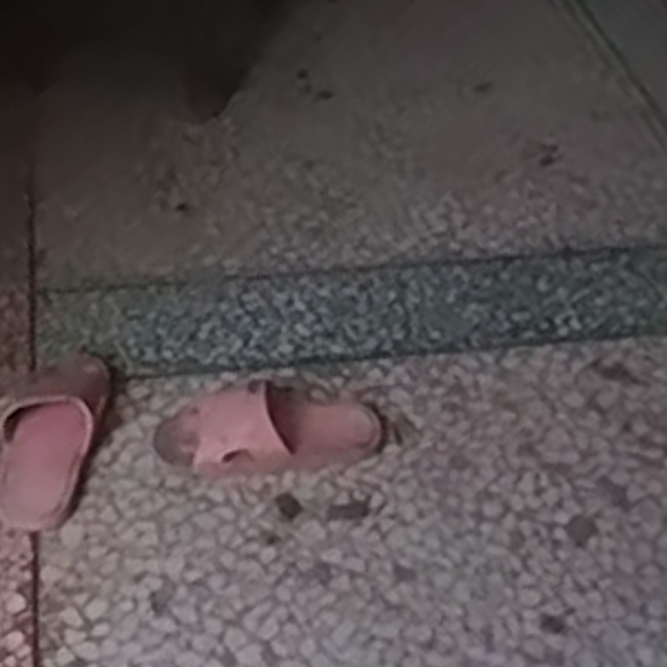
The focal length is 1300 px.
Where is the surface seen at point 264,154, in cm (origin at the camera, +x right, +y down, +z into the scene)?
(-8.3, -21.6, 157.3)

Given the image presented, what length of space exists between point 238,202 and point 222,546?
1.648 ft

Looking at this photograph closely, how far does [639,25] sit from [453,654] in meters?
1.081

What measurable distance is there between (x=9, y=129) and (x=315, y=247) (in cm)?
41.7

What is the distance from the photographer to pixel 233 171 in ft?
5.089

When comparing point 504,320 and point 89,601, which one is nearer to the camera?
point 89,601

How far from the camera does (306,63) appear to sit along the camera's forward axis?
1697 millimetres

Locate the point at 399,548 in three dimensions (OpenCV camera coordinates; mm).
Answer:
(58, 188, 1139)

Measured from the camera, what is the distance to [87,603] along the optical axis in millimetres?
1080

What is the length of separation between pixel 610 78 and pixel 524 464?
2.238 feet

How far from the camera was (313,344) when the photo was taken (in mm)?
1338

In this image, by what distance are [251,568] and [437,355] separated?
332 millimetres

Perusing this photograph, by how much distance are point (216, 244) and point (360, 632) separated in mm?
534

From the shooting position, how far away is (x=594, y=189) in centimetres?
155.1

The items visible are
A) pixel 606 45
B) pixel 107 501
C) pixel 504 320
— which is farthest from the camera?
pixel 606 45

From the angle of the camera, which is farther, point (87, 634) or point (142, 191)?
point (142, 191)

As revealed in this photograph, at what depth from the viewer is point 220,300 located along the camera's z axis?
4.516 feet

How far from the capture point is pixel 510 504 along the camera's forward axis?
118.5 centimetres

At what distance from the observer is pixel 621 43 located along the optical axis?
71.24 inches

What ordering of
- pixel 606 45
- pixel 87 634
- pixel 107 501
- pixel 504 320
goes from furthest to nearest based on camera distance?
pixel 606 45
pixel 504 320
pixel 107 501
pixel 87 634

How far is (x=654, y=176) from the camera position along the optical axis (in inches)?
61.72

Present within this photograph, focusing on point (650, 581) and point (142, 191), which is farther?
point (142, 191)

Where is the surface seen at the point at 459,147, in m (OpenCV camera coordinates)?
(0.152, -0.225, 1.589)
